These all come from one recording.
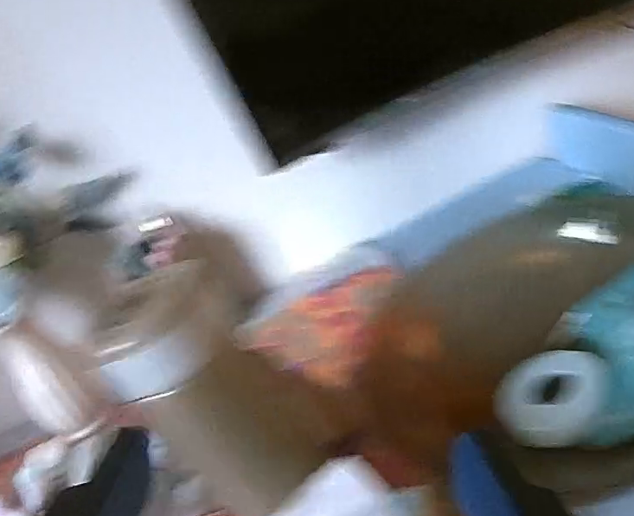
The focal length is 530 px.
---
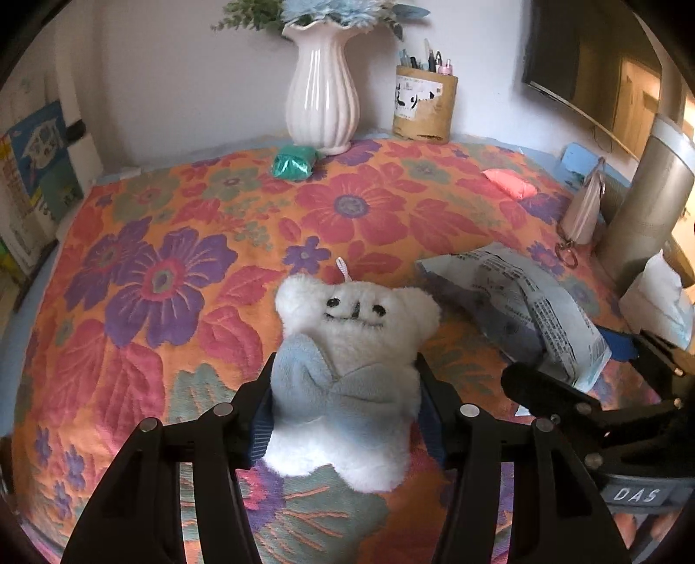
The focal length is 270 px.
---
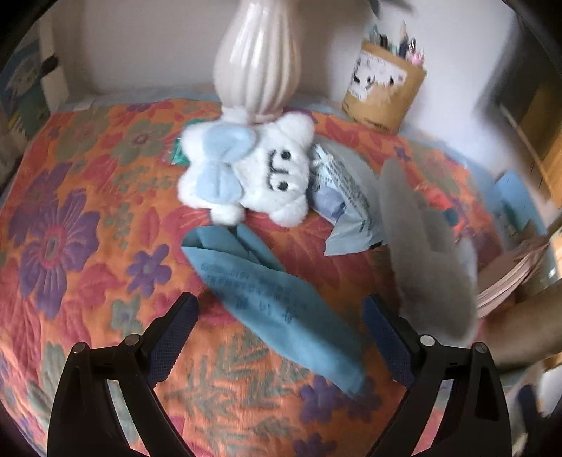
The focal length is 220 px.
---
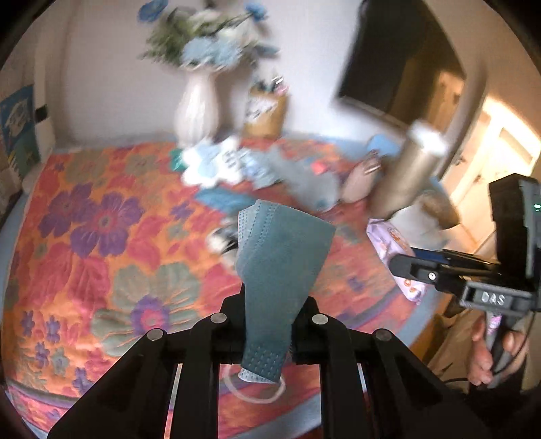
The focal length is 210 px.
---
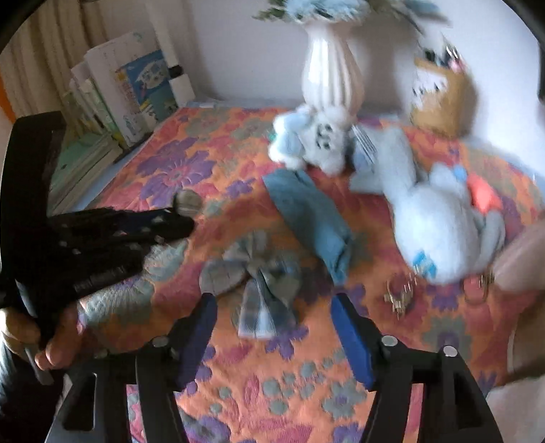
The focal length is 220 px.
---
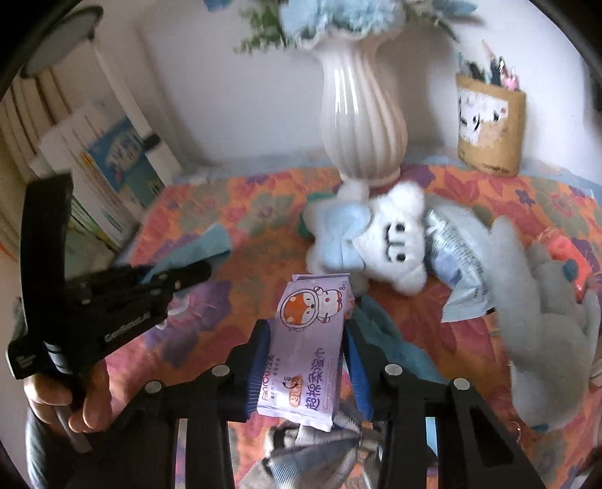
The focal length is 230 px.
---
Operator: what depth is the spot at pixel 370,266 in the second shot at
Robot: 0.175m
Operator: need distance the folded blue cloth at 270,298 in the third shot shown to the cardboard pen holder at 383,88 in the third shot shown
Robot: 0.268m
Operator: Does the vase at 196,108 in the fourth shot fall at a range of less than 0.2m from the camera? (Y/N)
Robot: N
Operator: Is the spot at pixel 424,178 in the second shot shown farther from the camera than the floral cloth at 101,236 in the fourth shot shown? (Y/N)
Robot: Y
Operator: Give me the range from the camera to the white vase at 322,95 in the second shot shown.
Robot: 0.230m
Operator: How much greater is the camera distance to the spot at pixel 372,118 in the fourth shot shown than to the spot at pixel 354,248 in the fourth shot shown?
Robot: 0.377m
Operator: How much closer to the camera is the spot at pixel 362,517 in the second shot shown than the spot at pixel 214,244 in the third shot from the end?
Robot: 0.126m
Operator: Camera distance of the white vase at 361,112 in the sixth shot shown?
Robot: 0.169m
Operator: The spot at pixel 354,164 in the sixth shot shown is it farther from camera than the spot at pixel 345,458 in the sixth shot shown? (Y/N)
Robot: Y
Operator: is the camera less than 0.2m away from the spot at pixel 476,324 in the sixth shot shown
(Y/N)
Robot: Y
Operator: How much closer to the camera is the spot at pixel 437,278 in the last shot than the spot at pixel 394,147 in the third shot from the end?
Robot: 0.480m
